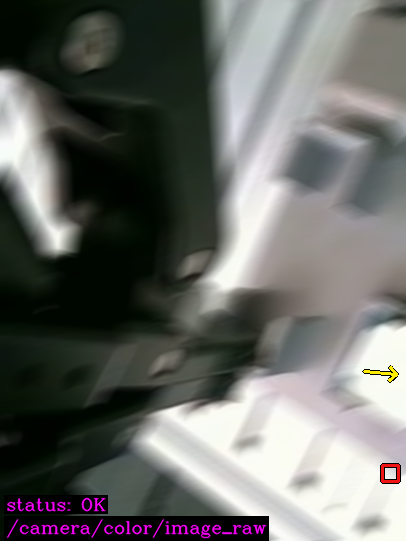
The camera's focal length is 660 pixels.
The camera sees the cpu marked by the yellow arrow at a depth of 32 centimetres.
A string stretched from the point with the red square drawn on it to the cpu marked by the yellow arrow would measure 6 centimetres.
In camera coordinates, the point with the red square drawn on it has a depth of 34 centimetres.
